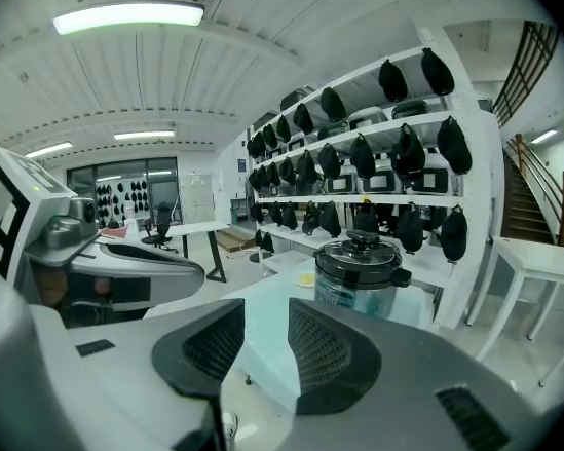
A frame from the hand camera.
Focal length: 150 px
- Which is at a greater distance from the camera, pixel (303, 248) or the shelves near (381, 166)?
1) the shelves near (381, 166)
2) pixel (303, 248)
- 2)
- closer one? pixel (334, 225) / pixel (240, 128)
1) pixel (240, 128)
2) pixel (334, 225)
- 2)
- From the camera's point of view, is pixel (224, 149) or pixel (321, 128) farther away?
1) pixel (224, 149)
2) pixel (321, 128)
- 1)
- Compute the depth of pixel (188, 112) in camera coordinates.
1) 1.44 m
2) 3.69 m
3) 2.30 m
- 3)
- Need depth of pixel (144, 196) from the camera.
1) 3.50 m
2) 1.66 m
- 1)
